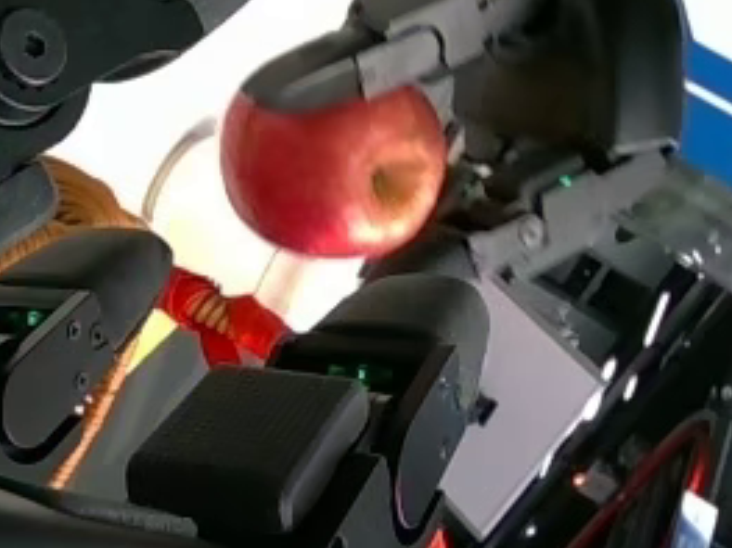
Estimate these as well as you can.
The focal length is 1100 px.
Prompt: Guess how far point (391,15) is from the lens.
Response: Maybe 336 mm.

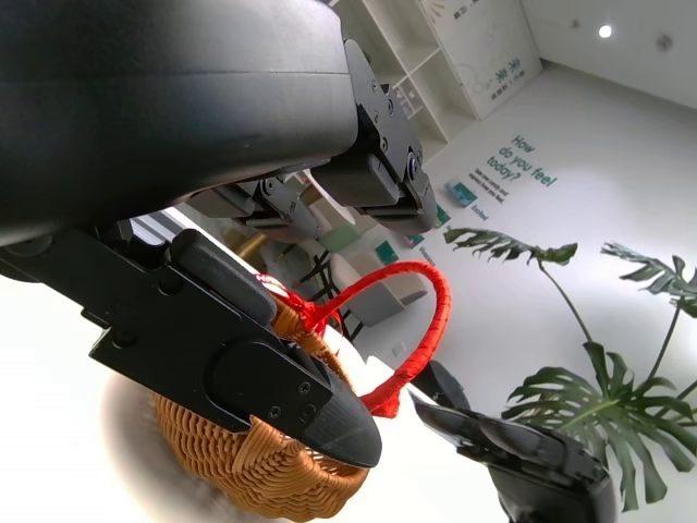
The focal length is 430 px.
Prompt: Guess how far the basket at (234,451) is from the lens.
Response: Maybe 251 mm.

